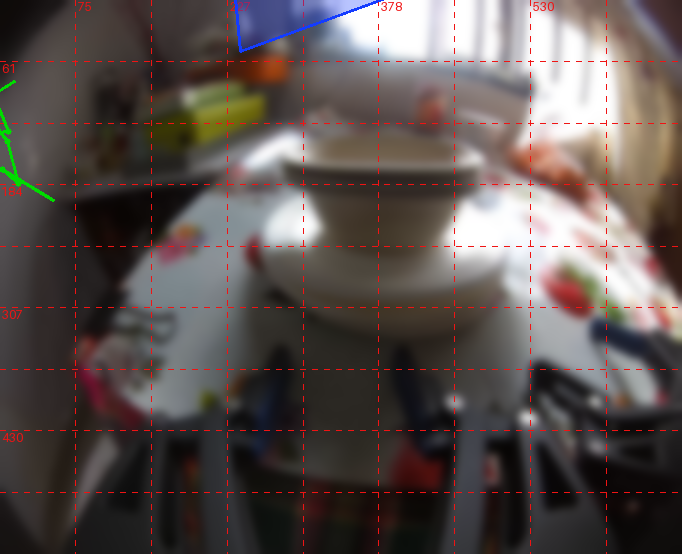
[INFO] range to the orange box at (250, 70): 46.5 centimetres
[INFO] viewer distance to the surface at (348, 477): 8.6 centimetres
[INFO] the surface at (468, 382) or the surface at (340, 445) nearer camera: The surface at (340, 445)
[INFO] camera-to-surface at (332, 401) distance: 11.4 centimetres
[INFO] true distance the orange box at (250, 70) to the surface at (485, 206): 62.9 centimetres
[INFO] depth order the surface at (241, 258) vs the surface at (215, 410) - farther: The surface at (241, 258)
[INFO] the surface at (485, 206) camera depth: 26.9 centimetres
